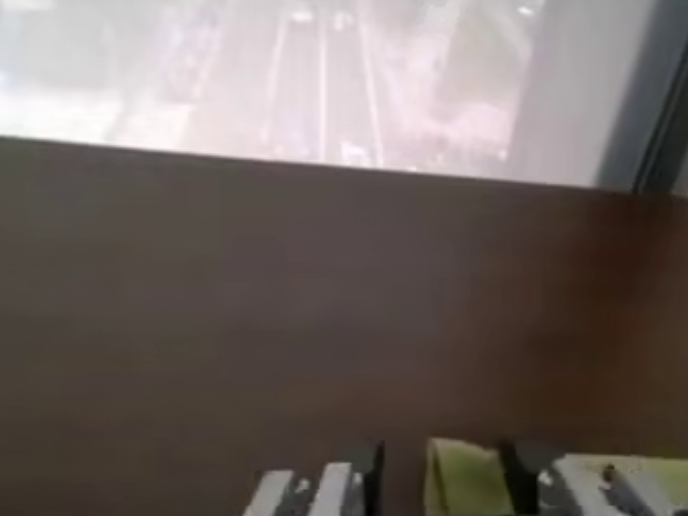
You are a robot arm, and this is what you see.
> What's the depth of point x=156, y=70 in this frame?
That's 53.5cm.
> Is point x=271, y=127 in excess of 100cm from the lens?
no
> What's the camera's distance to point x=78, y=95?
Estimated at 54.5cm.
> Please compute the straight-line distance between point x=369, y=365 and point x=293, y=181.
Straight line: 13.9cm.
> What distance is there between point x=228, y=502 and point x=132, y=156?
22.2cm
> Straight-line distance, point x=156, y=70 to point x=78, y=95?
6.4cm or so.
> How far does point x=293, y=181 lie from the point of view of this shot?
It's 37.0cm away.
